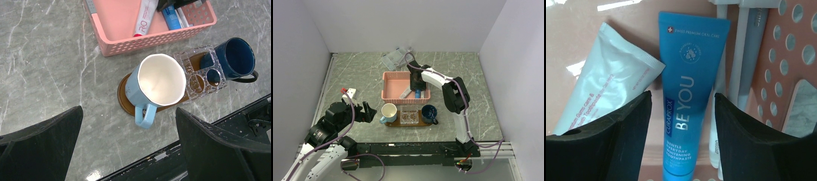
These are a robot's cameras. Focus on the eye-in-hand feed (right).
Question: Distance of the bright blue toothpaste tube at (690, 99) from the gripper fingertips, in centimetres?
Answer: About 1.5 cm

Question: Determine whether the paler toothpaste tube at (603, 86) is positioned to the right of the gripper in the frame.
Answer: No

